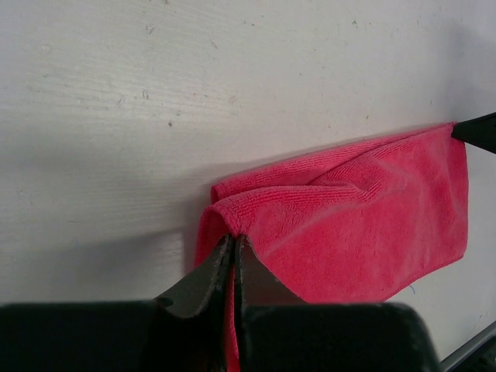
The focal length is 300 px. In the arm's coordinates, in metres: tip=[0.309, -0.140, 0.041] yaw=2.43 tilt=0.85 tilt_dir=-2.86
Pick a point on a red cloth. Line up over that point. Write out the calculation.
Red cloth: at (349, 222)
Where the gripper would land: (224, 232)
Error right in the picture ≈ 0.109 m
Error up in the picture ≈ -0.013 m, ignoring height (the point only appears above the landing spot because of the viewpoint)
Picture right, in the arm's axes = (cos(yaw), sin(yaw)) = (cos(2.43), sin(2.43)) = (-0.757, 0.653)
Picture up, in the arm's axes = (-sin(yaw), cos(yaw)) = (-0.653, -0.757)
Move = error right × picture right + error up × picture up = 0.109 × (-0.757, 0.653) + (-0.013) × (-0.653, -0.757) = (-0.074, 0.081) m
Goal = tip + move = (0.309, -0.140) + (-0.074, 0.081) = (0.235, -0.059) m
Length of the move = √((-0.074)² + 0.081²) = 0.110 m
Lined up before moving (within 0.02 m)? 0.110 ≥ 0.02, so no
